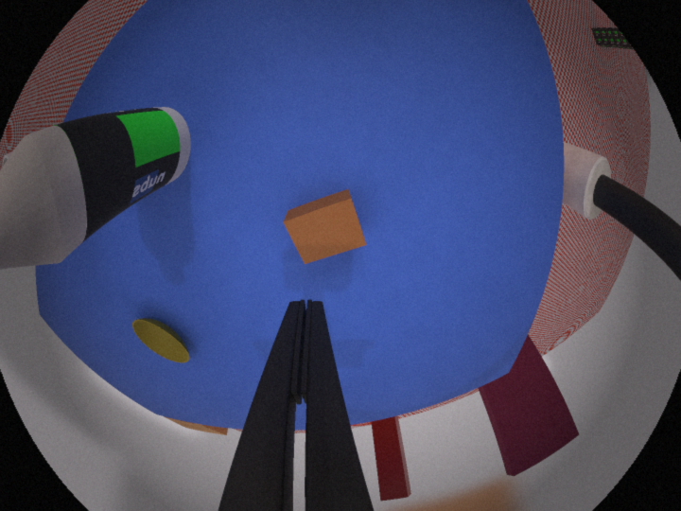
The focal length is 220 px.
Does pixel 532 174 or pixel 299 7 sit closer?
pixel 299 7

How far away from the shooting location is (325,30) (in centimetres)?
9.4

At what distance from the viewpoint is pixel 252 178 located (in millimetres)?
151

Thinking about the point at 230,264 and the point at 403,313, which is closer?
the point at 230,264

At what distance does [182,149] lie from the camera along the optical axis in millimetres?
121

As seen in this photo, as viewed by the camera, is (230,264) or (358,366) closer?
(230,264)

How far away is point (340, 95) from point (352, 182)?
65mm

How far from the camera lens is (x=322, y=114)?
130 mm

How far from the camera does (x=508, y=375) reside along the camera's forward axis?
43.22 inches

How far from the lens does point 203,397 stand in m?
0.42

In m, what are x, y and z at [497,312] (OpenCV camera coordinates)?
(0.232, 0.084, 0.264)

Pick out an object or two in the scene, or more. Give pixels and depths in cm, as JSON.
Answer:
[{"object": "bowl", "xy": [161, 339], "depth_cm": 26.2}, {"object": "block", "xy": [324, 227], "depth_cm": 15.4}]

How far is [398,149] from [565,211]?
1950 millimetres

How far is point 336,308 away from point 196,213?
16.6 centimetres

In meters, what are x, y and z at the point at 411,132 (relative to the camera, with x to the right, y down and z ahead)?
(0.051, -0.089, 0.138)

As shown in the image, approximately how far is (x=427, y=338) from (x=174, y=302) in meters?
0.34

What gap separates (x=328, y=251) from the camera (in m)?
0.17

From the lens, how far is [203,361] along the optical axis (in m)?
0.30
